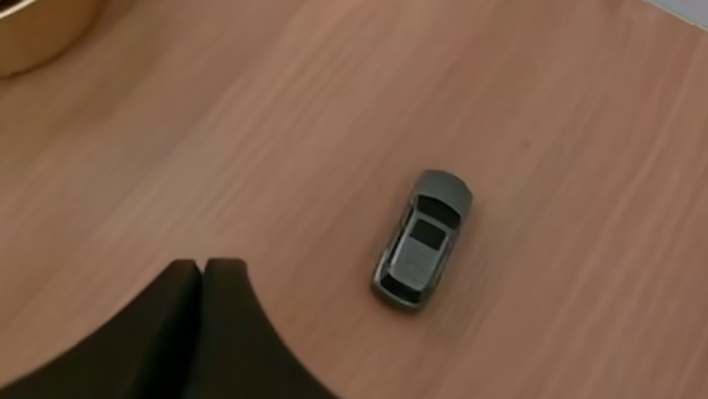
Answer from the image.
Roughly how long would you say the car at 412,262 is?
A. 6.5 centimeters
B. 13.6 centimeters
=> A. 6.5 centimeters
